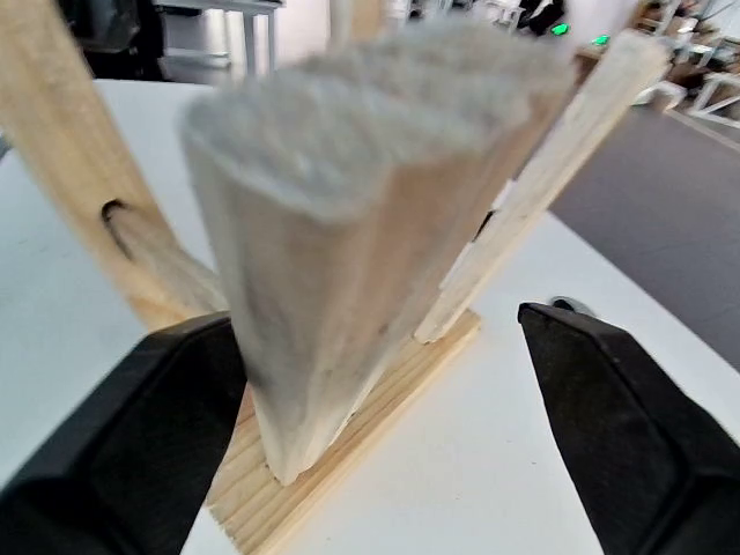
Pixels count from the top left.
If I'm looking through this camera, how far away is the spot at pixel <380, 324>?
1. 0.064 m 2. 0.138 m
1. 0.064 m
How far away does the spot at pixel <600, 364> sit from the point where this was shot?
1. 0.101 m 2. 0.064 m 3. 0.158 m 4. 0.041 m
2. 0.064 m
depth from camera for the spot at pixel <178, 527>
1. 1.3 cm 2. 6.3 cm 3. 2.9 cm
2. 6.3 cm
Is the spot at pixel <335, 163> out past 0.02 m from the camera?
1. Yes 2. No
1. Yes
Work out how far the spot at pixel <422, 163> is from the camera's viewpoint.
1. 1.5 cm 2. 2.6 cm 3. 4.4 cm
3. 4.4 cm
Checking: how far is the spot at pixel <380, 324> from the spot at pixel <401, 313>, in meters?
0.004 m.
